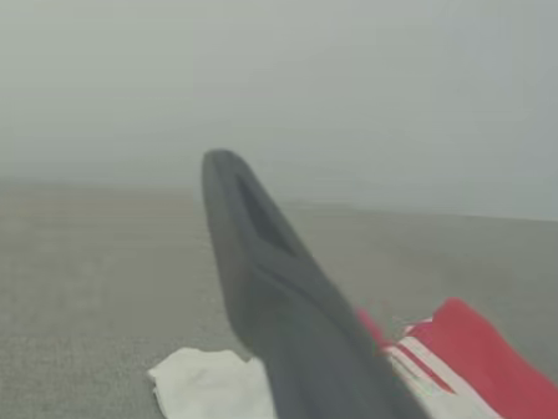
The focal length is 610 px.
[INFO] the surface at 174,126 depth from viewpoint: 65 cm.
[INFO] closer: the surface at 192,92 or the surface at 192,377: The surface at 192,377.
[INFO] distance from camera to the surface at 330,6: 64 cm.
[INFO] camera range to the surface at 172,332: 34 cm.
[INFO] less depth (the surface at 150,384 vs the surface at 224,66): The surface at 150,384.
